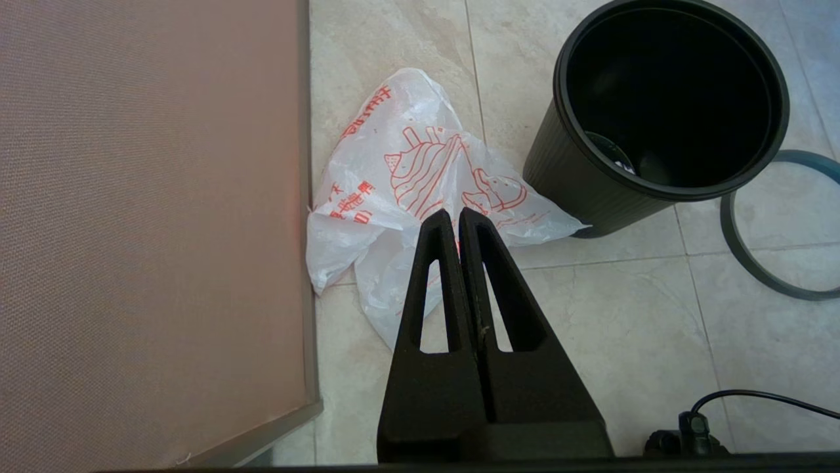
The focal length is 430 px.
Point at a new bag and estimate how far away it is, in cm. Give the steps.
Position in the image: (420, 198)
Opposite edges: (357, 289), (491, 147)
Span in pixels = sqrt((491 - 357)^2 + (289 - 147)^2) = 195 px
Physical span ≈ 29.0 cm
Depth = focal length * physical span / span in pixels = 430 * 29.0 / 195 = 63.9 cm
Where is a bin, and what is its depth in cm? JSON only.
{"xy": [663, 112], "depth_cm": 63.3}
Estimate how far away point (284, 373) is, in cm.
52.3
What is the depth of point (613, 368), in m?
0.657
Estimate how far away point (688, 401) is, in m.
0.647
